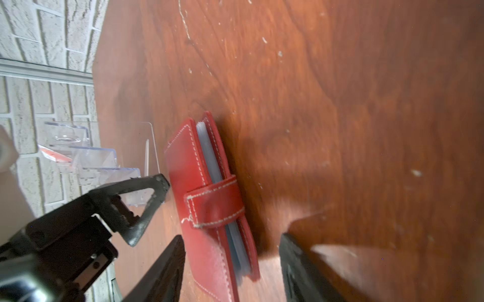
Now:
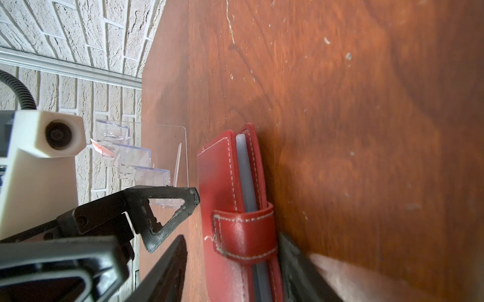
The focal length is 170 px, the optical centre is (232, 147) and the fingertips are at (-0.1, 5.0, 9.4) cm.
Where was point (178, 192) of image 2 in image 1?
[144, 182]
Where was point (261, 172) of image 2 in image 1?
[222, 151]
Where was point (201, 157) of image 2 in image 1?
[169, 149]
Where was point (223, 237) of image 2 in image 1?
[197, 213]
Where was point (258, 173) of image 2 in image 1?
[220, 152]
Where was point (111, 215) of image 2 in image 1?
[77, 221]
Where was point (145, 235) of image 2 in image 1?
[123, 232]
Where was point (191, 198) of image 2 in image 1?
[159, 185]
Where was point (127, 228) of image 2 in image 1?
[101, 229]
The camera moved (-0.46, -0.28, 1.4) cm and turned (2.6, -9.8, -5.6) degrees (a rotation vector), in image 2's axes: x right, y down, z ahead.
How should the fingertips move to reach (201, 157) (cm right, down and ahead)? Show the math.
In image 1: (169, 149)
Lens distortion: small
With the camera's turn undone = (169, 149) rotated by (-2.6, 9.8, 5.6) degrees = (200, 152)
Disparity in y = 152 − 157 = -5 px, too small to triangulate
Depth by eye ≈ 12.8 cm
Right of the camera = (x − centre x) × depth / focal length = (201 − 232) × 12.8 / 170 = -2.3 cm
Down from the camera = (y − centre y) × depth / focal length = (157 − 147) × 12.8 / 170 = 0.8 cm
From the fingertips = (right, down, depth) − fingertips = (-2.3, 0.8, 12.8) − (-0.1, 5.0, 9.4) = (-2.2, -4.2, 3.4) cm
Between the fingers? no
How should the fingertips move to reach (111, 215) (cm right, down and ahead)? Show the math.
In image 1: (77, 221)
Lens distortion: small
With the camera's turn undone = (77, 221) rotated by (-2.6, 9.8, 5.6) degrees = (116, 208)
Disparity in y = 208 − 215 = -7 px, too small to triangulate
Depth by eye ≈ 15.8 cm
Right of the camera ≈ -11.2 cm
Down from the camera ≈ 5.9 cm
From the fingertips = (right, down, depth) − fingertips = (-11.2, 5.9, 15.8) − (-0.1, 5.0, 9.4) = (-11.1, 0.9, 6.4) cm
Between the fingers? no
